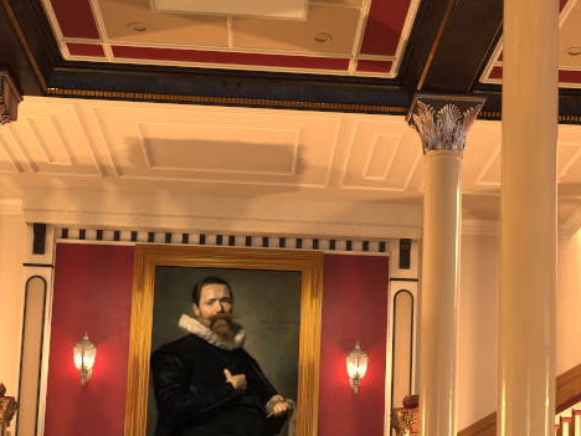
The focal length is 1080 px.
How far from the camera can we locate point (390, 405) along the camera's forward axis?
14219mm

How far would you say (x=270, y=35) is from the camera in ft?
32.5

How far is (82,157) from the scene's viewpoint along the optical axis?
13.4 m

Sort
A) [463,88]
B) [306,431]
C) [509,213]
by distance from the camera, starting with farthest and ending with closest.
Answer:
[306,431], [463,88], [509,213]

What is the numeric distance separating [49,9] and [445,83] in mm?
3459

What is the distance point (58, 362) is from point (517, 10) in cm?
913

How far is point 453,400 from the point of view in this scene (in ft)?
31.1

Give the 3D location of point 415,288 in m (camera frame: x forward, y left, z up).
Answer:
(14.69, -1.71, -0.96)

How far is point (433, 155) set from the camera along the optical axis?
10.1m

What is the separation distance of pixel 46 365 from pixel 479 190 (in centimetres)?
609

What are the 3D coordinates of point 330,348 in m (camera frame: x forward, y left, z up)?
(14.52, -0.56, -1.75)

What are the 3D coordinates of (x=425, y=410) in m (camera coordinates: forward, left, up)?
(9.47, -1.22, -1.71)

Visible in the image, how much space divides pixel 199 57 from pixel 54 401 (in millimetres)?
5844

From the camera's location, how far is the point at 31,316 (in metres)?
14.4

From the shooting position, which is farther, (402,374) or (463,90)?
(402,374)

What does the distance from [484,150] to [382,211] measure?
231 centimetres

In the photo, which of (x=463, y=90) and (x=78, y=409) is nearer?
(x=463, y=90)

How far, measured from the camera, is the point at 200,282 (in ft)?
48.2

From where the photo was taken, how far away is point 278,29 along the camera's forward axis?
978cm

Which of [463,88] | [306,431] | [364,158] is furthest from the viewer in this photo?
[306,431]

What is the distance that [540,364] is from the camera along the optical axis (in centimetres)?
634

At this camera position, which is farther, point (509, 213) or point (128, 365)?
point (128, 365)

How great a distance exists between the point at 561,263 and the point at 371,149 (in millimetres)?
4077
